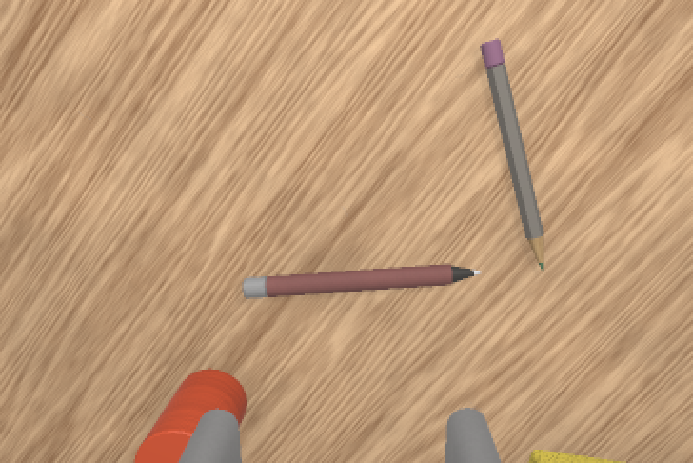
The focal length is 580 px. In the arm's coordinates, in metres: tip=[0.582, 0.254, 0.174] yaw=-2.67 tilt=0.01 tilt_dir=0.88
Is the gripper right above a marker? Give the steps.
Marker: pixel (355, 281)
Spot straight below the gripper: (362, 231)
Error right in the image ≈ -0.004 m
Error up in the image ≈ -0.024 m
Image right, in the arm's axes = (cos(yaw), sin(yaw)) = (cos(-2.67), sin(-2.67)) = (-0.891, -0.454)
Image up, in the arm's axes = (-sin(yaw), cos(yaw)) = (0.454, -0.891)
Move = error right × image right + error up × image up = -0.004 × (-0.891, -0.454) + (-0.024) × (0.454, -0.891) = (-0.007, 0.023) m
Target = tip + move = (0.582, 0.254) + (-0.007, 0.023) = (0.575, 0.277) m
Length of the move = √((-0.007)² + 0.023²) = 0.024 m
Lined up (within 0.02 m)? 0.024 ≥ 0.02, so no
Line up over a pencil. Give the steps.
Pencil: pixel (513, 145)
Spot straight below the gripper: (362, 231)
Error right in the image ≈ 0.076 m
Error up in the image ≈ 0.046 m
Image right, in the arm's axes = (cos(yaw), sin(yaw)) = (cos(-2.67), sin(-2.67)) = (-0.891, -0.454)
Image up, in the arm's axes = (-sin(yaw), cos(yaw)) = (0.454, -0.891)
Move = error right × image right + error up × image up = 0.076 × (-0.891, -0.454) + 0.046 × (0.454, -0.891) = (-0.047, -0.075) m
Target = tip + move = (0.582, 0.254) + (-0.047, -0.075) = (0.535, 0.179) m
Length of the move = √((-0.047)² + (-0.075)²) = 0.089 m
Lined up before the move (within 0.02 m)? 0.089 ≥ 0.02, so no
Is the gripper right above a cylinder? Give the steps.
Cylinder: pixel (183, 420)
Spot straight below the gripper: (362, 231)
Error right in the image ≈ -0.087 m
Error up in the image ≈ -0.080 m
Image right, in the arm's axes = (cos(yaw), sin(yaw)) = (cos(-2.67), sin(-2.67)) = (-0.891, -0.454)
Image up, in the arm's axes = (-sin(yaw), cos(yaw)) = (0.454, -0.891)
Move = error right × image right + error up × image up = -0.087 × (-0.891, -0.454) + (-0.080) × (0.454, -0.891) = (0.041, 0.111) m
Target = tip + move = (0.582, 0.254) + (0.041, 0.111) = (0.623, 0.365) m
Length of the move = √(0.041² + 0.111²) = 0.118 m
Lined up (within 0.02 m)? 0.118 ≥ 0.02, so no
